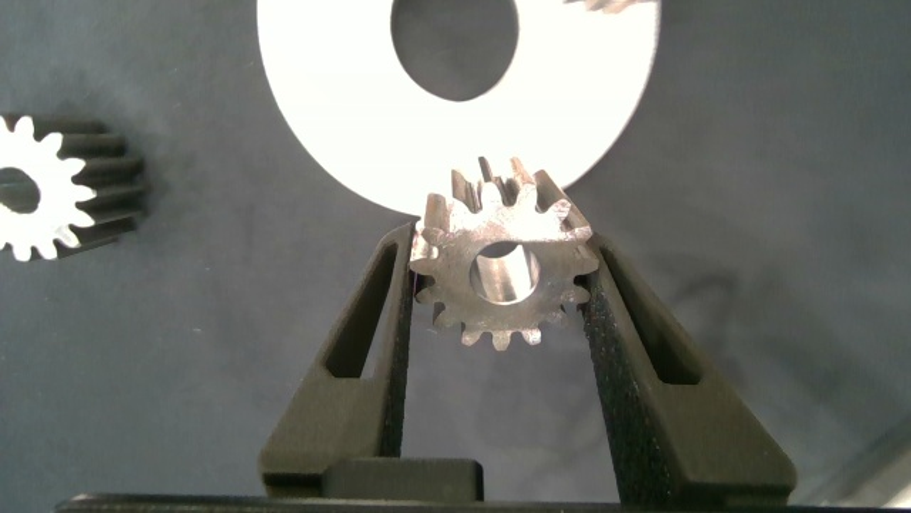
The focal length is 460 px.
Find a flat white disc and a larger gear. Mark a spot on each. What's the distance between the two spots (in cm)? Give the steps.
Flat white disc: at (342, 128), depth: about 17.2 cm
Larger gear: at (41, 185), depth: about 15.4 cm
Offset across the image: about 10.0 cm
Depth offset = 17.2 - 15.4 = 1.8 cm
Distance = sqrt(offset across the image^2 + depth offset^2) = sqrt(10.0^2 + 1.8^2) = 10.2 cm
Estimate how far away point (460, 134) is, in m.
0.172
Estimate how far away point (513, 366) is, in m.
0.205
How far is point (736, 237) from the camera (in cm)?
19.0
